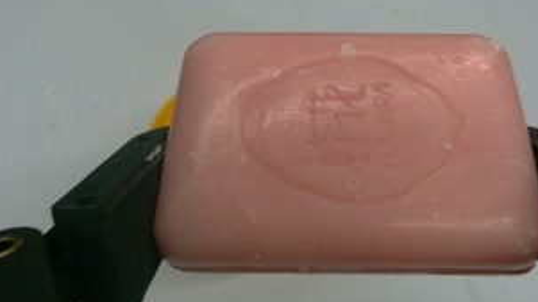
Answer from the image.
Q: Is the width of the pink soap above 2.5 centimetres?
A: Yes.
